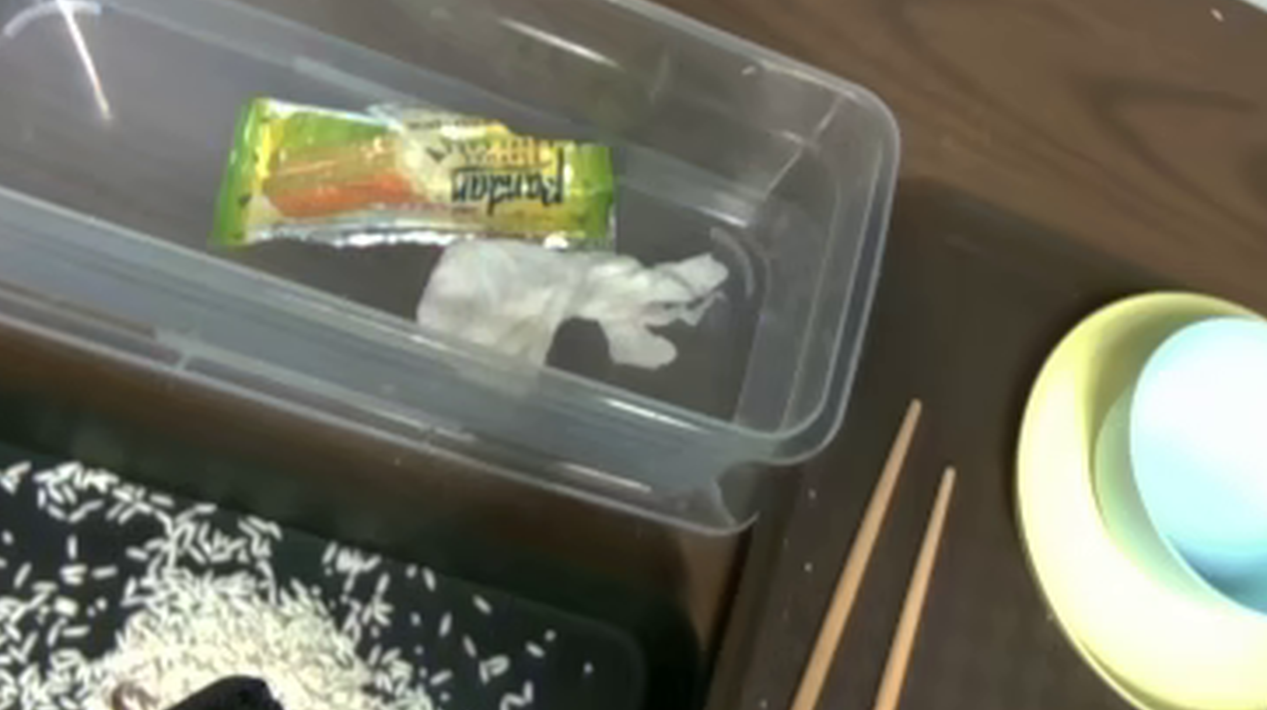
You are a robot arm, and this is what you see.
> Compared to the round yellow plate at x=1191, y=655, is the snack wrapper more to the left or to the right in this photo?
Left
> Taking the snack wrapper as reference, does the light blue bowl at x=1261, y=456 lie to the right or left of it in the picture?
Right
> Image question: is the light blue bowl at x=1261, y=456 up or down from the snack wrapper?
Down
> Please state whether the round yellow plate at x=1191, y=655 is down or up from the snack wrapper in the image frame.
Down
